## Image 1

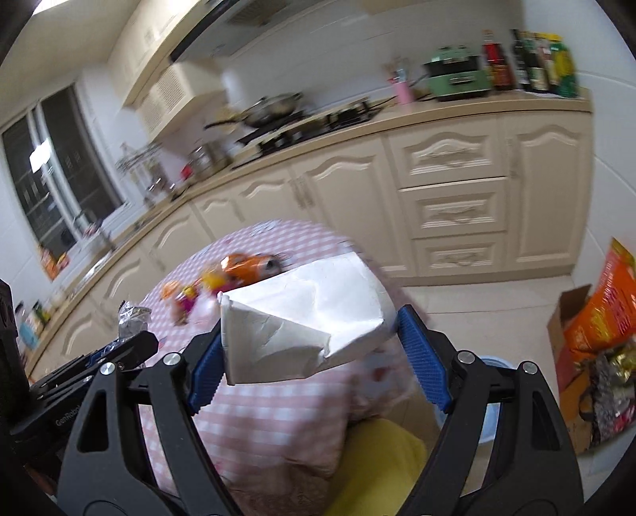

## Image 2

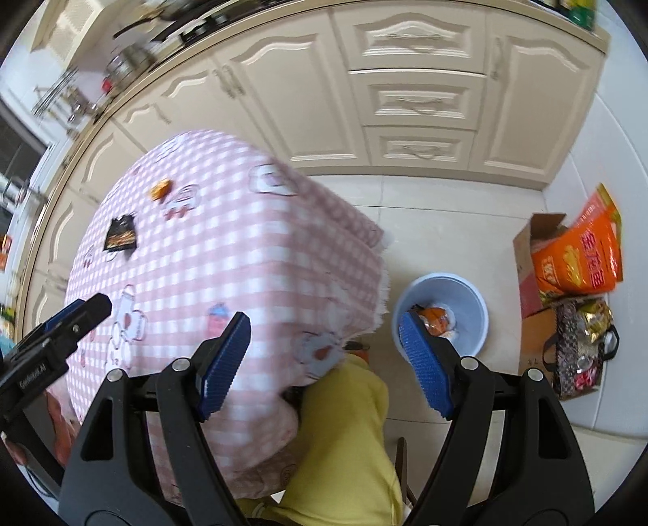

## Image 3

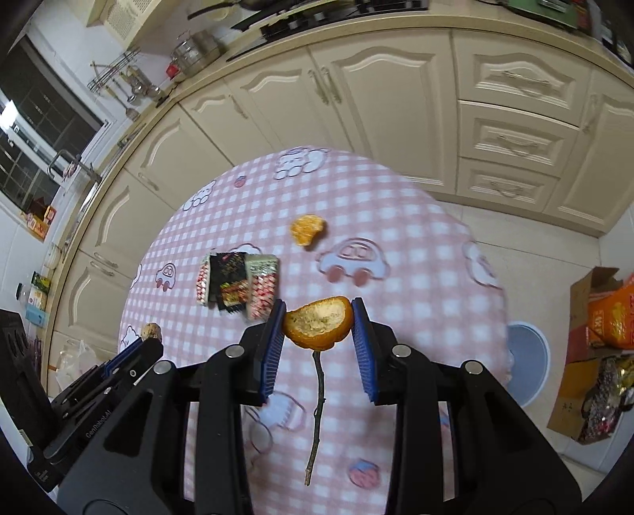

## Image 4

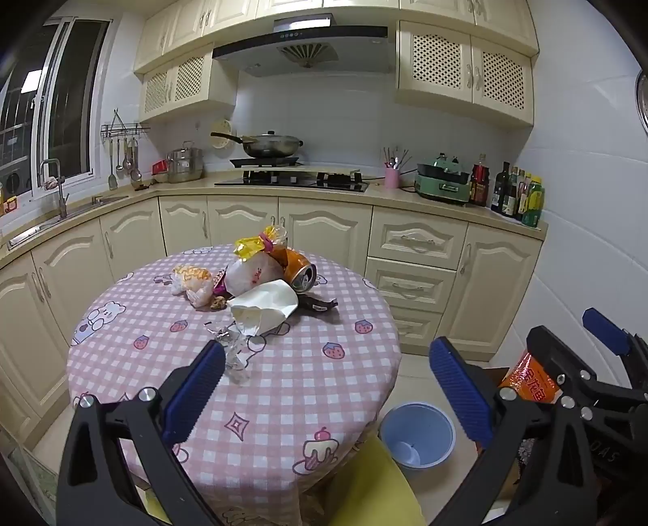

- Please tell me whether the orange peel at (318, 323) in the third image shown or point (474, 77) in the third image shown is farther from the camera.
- The farther one is point (474, 77) in the third image shown.
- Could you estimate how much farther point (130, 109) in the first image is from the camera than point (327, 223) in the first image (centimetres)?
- Roughly 29.6 centimetres.
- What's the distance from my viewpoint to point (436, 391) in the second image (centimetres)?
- About 7.0 centimetres from the camera.
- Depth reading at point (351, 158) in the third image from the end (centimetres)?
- Close to 98.0 centimetres.
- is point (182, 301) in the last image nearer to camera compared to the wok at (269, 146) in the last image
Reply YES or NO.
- YES.
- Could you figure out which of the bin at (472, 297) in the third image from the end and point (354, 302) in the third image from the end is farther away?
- The bin at (472, 297) in the third image from the end is farther.
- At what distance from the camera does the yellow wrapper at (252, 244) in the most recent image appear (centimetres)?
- Somewhere near 34.8 centimetres.
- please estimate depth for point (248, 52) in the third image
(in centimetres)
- It's about 65.3 centimetres away.
